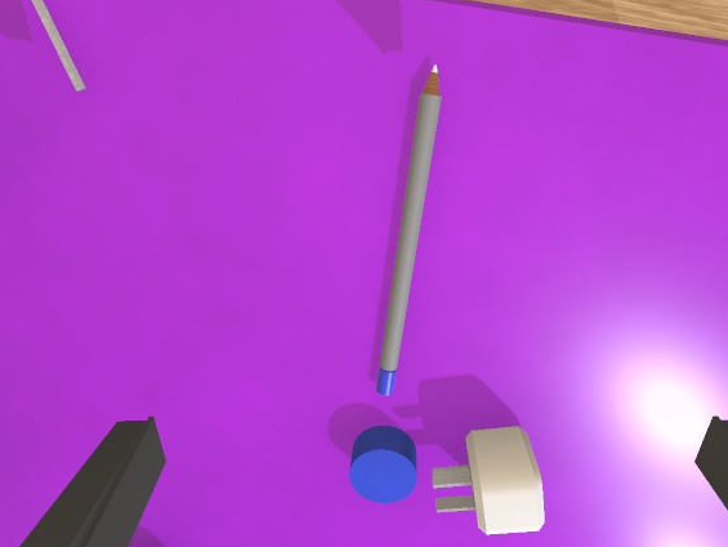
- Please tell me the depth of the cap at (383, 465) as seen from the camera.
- 216 mm
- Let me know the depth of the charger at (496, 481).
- 194 mm
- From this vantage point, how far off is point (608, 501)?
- 234 mm
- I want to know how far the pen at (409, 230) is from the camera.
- 188 mm
